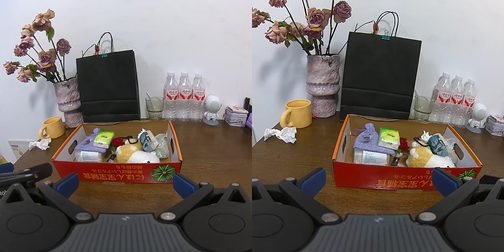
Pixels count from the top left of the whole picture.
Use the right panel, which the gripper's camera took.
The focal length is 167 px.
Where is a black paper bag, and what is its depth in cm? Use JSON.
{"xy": [380, 77], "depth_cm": 55.0}
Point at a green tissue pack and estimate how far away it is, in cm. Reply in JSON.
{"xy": [389, 138], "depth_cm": 40.0}
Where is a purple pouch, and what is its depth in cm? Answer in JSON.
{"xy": [368, 140], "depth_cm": 40.6}
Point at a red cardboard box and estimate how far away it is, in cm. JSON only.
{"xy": [402, 179], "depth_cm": 31.7}
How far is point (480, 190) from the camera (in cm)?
8.0
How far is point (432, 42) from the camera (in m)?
0.586
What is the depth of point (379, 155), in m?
0.377
